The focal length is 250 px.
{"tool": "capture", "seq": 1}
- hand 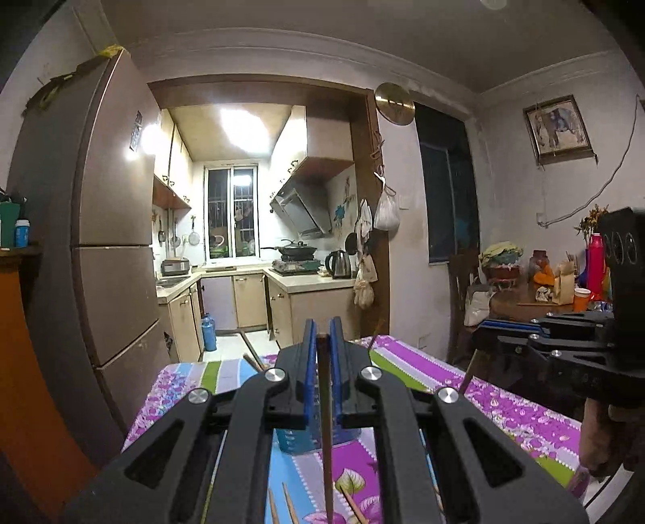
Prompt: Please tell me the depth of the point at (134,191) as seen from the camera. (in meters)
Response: 0.7 m

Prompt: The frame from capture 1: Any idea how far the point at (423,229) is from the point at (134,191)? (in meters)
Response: 1.7 m

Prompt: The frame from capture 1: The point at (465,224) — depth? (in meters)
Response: 1.9 m

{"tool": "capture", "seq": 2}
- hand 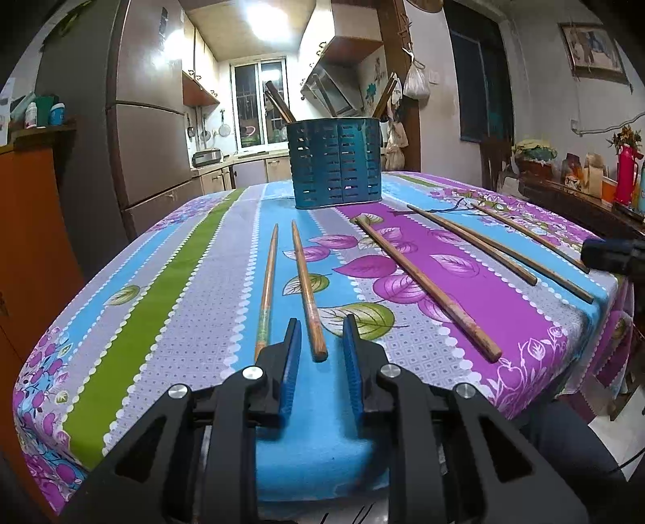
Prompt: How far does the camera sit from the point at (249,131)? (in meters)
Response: 3.0 m

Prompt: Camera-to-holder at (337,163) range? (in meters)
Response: 0.4 m

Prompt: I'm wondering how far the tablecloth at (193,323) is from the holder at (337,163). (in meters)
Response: 0.3 m

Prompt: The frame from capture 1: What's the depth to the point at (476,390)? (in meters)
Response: 0.4 m

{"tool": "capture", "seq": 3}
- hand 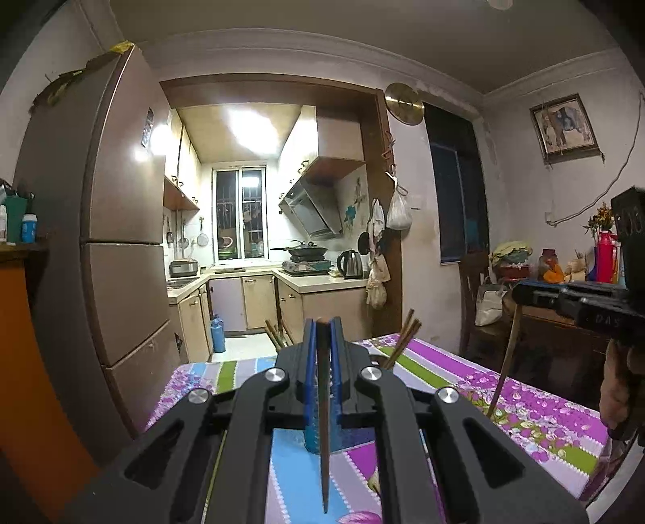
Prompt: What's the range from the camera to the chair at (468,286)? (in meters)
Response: 1.6 m

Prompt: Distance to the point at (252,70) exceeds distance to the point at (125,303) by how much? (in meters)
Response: 0.5 m

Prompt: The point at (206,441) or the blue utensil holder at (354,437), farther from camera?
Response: the blue utensil holder at (354,437)

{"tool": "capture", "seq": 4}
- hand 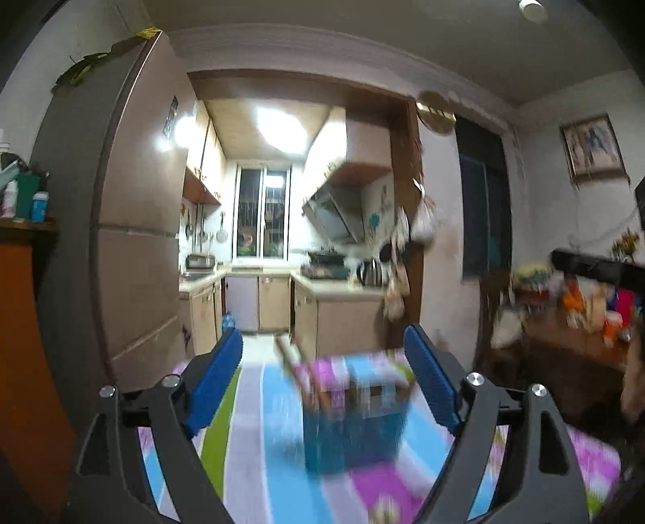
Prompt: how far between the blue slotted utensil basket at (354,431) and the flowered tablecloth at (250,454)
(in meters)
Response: 0.2 m

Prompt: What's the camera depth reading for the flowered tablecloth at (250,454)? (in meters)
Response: 0.3 m

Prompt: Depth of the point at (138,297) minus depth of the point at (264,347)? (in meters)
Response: -1.9 m

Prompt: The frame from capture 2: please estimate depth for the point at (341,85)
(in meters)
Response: 1.8 m

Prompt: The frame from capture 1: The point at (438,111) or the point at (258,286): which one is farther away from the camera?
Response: the point at (258,286)

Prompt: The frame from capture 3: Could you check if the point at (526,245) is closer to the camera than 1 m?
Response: no

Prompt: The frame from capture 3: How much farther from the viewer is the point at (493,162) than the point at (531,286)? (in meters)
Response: 1.7 m

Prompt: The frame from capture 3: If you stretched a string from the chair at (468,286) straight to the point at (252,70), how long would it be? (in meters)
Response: 2.1 m

